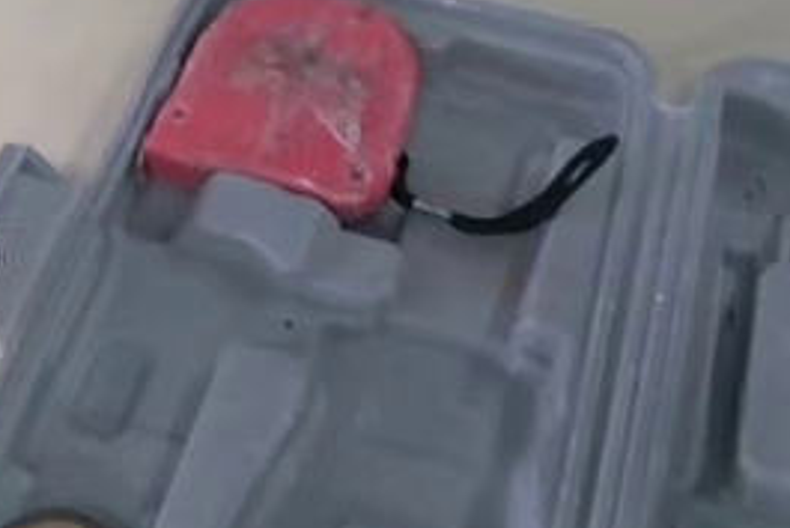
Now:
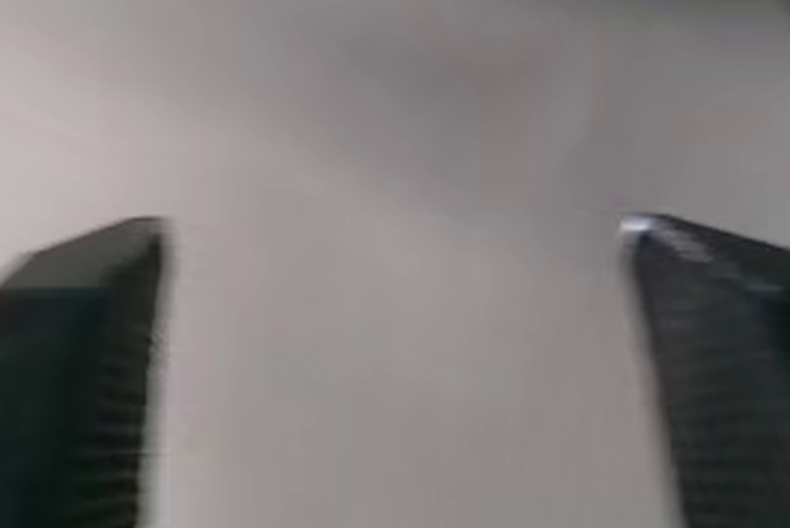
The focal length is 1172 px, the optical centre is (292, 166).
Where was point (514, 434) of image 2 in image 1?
out of view
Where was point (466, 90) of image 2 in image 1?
out of view
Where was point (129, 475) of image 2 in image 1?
on the gripper
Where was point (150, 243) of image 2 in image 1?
on the gripper
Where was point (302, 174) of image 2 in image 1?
out of view
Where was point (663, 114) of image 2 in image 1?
out of view
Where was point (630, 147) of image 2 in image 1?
out of view
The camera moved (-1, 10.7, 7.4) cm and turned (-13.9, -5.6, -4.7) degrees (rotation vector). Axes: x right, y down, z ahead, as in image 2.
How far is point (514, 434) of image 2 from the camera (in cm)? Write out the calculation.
In image 1: out of view, so can't triangulate
Depth by eye ≈ 13.1 cm
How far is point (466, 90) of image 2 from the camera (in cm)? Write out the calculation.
In image 1: out of view, so can't triangulate
Depth by eye ≈ 14.8 cm
